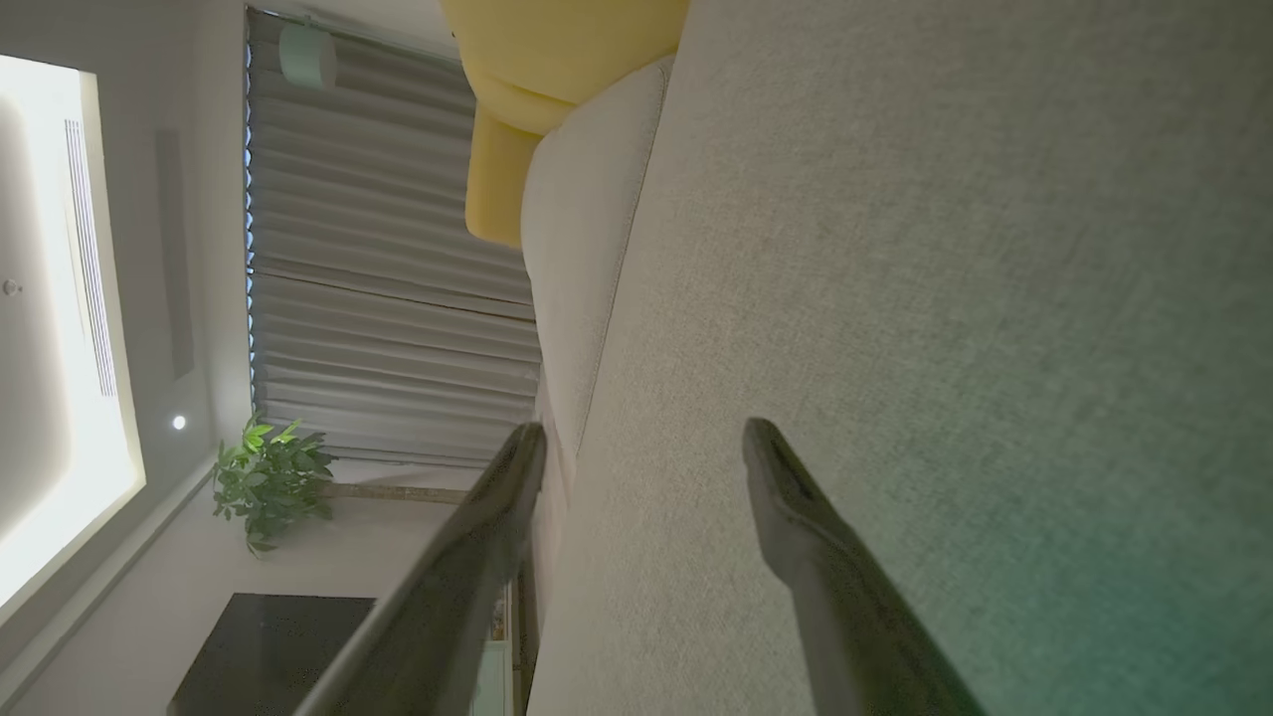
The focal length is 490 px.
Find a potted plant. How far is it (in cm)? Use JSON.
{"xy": [270, 478], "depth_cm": 293.0}
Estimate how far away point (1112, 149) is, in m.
0.086
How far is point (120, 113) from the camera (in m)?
2.267
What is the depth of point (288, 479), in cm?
304.0
